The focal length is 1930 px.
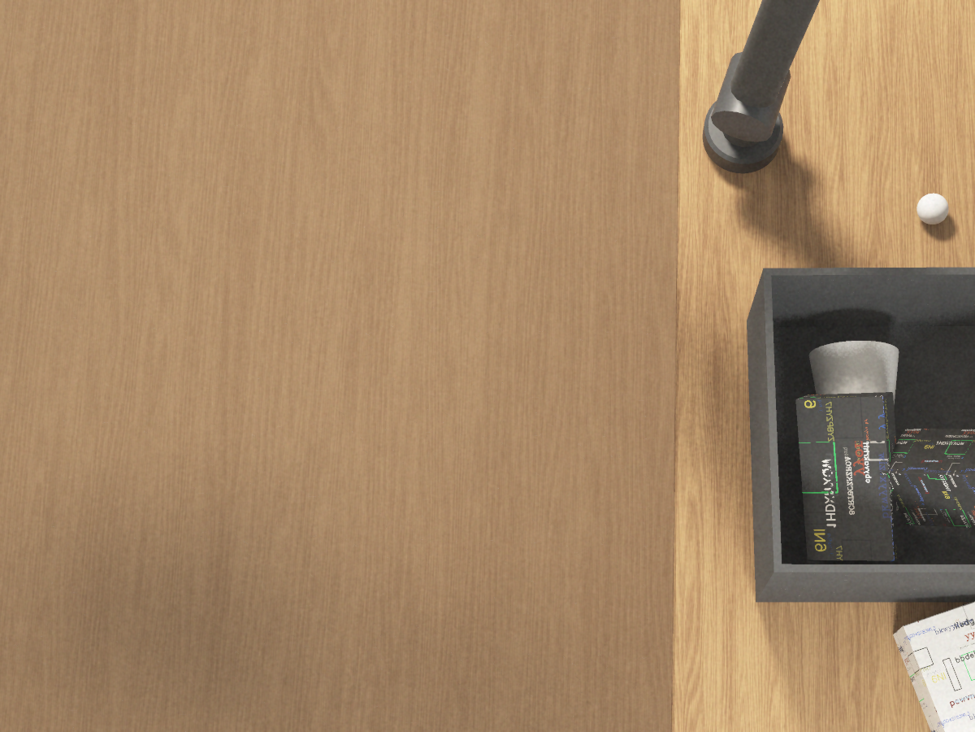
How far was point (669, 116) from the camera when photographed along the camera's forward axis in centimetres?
299.9

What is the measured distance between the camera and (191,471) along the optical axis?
2864 mm

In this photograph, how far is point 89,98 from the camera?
119.68 inches

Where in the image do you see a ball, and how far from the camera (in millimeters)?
(933, 208), 2048 millimeters

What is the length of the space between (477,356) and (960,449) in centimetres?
115.3

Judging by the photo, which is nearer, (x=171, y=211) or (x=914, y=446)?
(x=914, y=446)

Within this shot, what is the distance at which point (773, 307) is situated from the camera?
198.4 centimetres

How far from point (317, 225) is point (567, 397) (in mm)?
470

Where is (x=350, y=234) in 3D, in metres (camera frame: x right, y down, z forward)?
(-0.210, -0.201, 2.961)

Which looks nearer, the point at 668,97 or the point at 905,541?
the point at 905,541

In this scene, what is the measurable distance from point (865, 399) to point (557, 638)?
999mm

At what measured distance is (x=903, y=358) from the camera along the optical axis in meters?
2.032

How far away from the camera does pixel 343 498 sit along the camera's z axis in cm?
284.5

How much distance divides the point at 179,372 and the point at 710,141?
111.7 centimetres

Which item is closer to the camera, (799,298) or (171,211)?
(799,298)

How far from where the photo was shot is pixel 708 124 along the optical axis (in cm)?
208.0

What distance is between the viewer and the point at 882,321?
2.027 metres

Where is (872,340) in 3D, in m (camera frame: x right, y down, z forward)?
(0.406, -0.027, 2.039)
